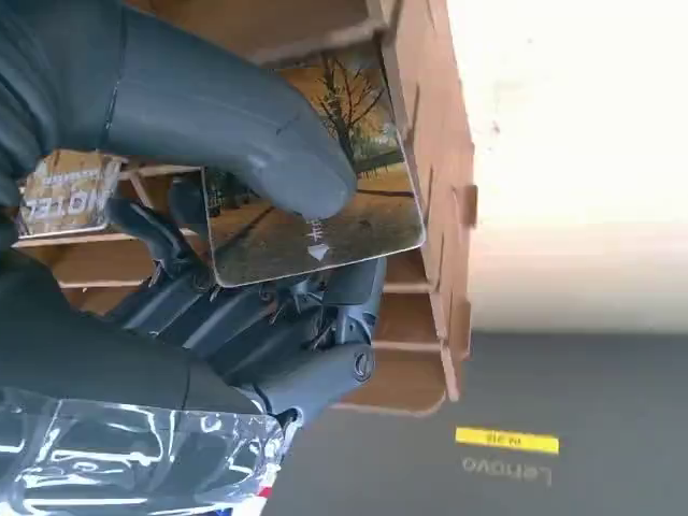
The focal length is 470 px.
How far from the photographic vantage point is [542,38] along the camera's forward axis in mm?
186

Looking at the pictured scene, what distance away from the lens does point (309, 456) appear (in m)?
0.378

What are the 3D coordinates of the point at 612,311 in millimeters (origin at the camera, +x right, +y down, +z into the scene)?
(210, 42, 365)

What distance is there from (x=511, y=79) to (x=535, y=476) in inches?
10.23

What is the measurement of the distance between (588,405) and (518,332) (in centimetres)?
8.6

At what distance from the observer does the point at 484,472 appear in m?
0.326

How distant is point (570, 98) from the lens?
0.208 m

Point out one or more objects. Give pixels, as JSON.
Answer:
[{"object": "card", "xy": [331, 220]}]

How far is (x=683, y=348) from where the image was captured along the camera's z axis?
0.364 meters

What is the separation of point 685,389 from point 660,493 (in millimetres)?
86

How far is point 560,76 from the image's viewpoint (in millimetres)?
199

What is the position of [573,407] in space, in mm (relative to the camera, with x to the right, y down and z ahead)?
(171, 112, 346)

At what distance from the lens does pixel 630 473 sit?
30.3 centimetres

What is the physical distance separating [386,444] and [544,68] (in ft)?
0.938

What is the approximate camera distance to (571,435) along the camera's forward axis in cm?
33.1
